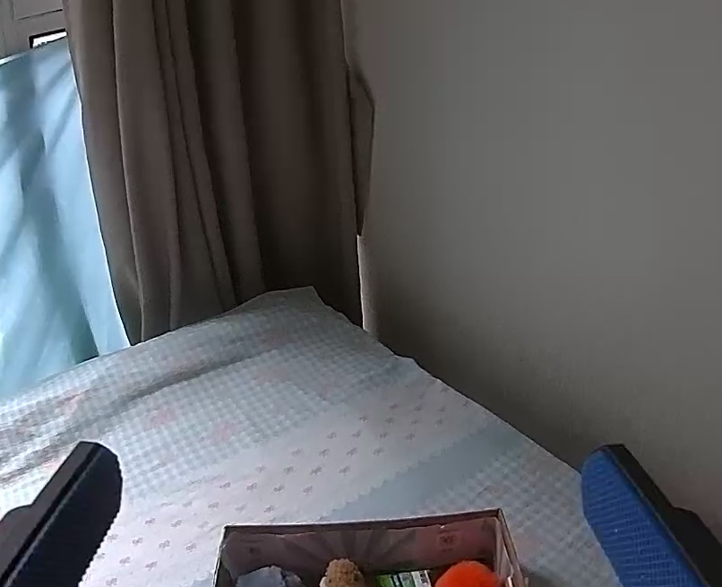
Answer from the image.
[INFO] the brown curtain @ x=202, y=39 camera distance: 91.4 cm.
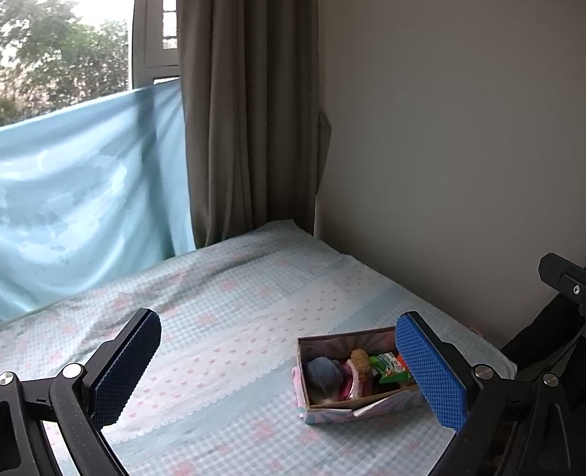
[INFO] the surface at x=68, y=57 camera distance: 57.3 cm.
